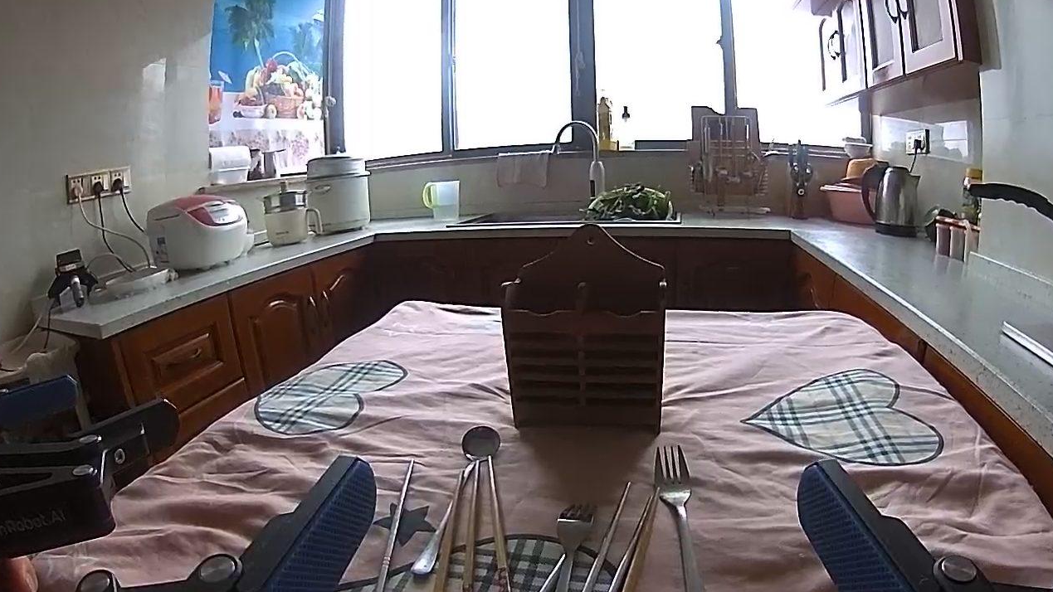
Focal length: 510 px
For my lab report, what is the width of the wooden holder (cm)? Leave out the unit.
14.5

Which of the utensils and the wooden holder is the camera farther from?
wooden holder

